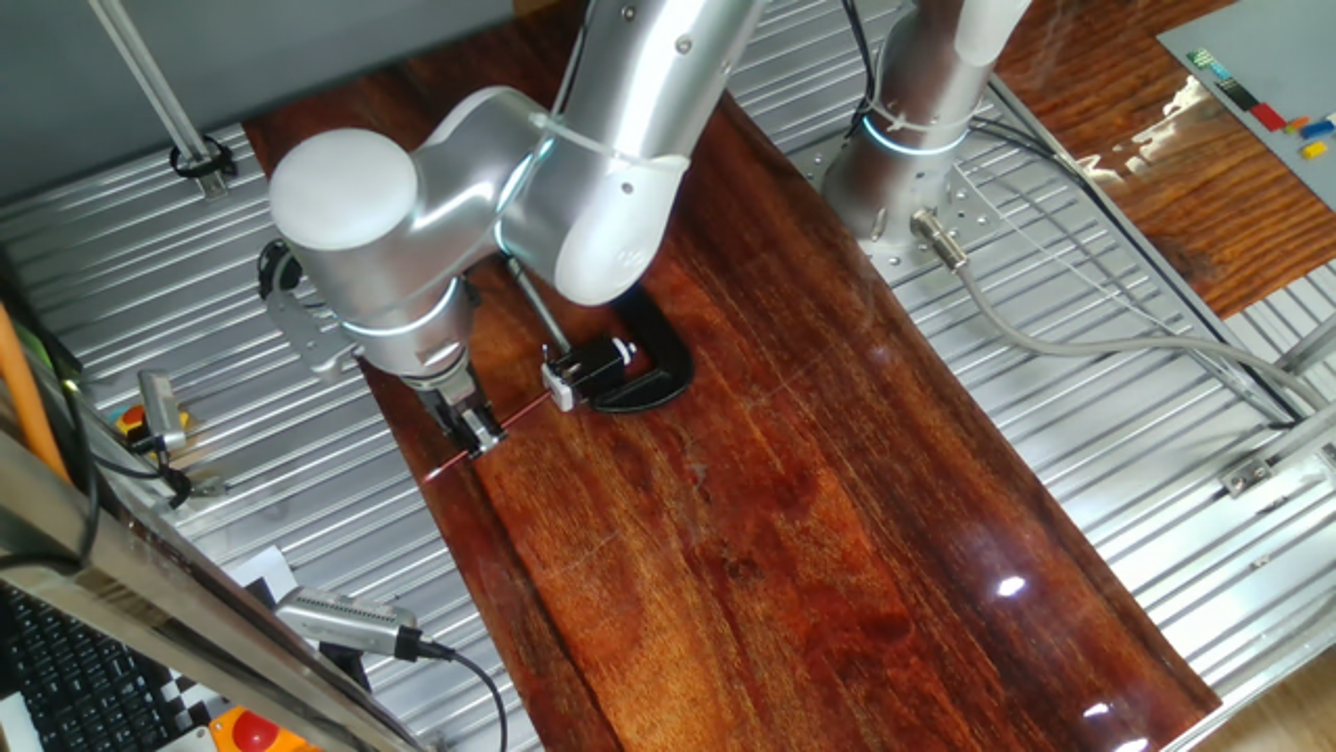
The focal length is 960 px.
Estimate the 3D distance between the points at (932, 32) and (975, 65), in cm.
6.2
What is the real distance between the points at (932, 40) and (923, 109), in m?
0.09
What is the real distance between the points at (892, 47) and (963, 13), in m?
0.12
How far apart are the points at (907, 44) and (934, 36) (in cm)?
3.9
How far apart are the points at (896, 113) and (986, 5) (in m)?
0.18
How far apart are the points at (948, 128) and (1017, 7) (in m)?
0.15
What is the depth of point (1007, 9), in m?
0.90
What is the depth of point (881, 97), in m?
1.04
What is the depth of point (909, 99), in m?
1.02
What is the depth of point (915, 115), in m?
1.03
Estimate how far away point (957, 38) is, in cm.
92.9
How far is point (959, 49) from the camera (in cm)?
94.2
